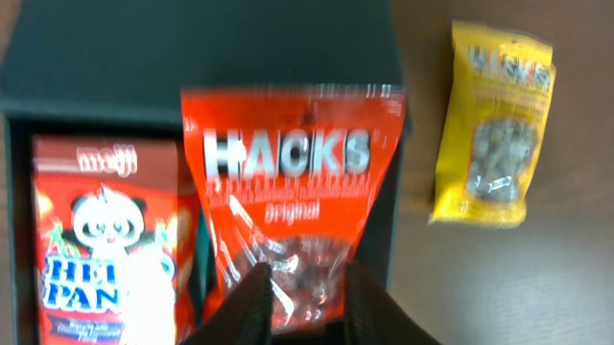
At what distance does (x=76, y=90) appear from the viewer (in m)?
0.139

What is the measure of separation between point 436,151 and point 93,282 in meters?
0.261

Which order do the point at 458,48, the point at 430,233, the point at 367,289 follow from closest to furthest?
the point at 367,289, the point at 458,48, the point at 430,233

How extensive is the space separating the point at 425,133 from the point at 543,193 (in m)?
0.151

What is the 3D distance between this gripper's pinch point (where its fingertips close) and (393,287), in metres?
0.218

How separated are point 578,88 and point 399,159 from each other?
258 millimetres

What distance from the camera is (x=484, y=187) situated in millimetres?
262

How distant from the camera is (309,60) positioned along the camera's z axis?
6.90 inches

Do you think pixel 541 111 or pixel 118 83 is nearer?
pixel 118 83

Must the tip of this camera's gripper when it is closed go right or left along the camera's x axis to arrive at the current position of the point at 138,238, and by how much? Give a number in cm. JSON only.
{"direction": "left", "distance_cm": 7.7}

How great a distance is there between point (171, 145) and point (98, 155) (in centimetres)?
3.1

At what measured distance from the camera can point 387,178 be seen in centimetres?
19.0

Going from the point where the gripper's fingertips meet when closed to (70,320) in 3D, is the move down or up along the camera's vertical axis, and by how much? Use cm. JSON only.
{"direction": "down", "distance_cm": 3.5}

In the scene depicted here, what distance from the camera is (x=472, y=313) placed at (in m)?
0.310

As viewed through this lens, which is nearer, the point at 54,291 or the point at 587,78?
the point at 54,291

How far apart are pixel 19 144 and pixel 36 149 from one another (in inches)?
0.52

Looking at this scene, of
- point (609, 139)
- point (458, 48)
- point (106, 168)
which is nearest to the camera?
point (106, 168)

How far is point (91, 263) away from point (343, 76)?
0.519 feet

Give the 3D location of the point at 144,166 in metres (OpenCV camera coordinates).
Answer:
(-0.073, -0.002, 0.141)

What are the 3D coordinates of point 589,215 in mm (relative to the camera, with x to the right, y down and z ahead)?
(304, 47, 329)

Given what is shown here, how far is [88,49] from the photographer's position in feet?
0.479

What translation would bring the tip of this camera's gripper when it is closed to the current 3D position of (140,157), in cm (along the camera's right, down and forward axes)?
(-7.4, -4.1, 4.5)

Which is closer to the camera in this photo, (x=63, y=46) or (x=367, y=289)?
(x=367, y=289)

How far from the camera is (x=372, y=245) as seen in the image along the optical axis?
0.676 ft

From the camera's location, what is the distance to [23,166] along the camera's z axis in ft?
0.461

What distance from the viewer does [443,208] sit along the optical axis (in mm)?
265

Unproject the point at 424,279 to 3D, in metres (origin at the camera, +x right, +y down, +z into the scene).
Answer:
(0.113, 0.102, 0.290)
